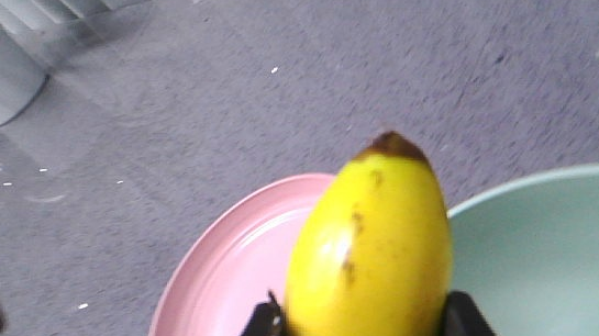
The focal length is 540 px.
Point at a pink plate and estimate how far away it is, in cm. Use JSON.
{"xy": [235, 264], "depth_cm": 42.9}
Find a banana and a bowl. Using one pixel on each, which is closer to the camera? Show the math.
Banana: at (369, 271), depth ≈ 9.8 cm
Bowl: at (569, 255), depth ≈ 23.5 cm
Compare the depths: 9.8 < 23.5
Answer: banana
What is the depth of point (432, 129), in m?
0.413
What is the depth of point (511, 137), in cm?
36.6
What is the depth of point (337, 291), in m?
0.097
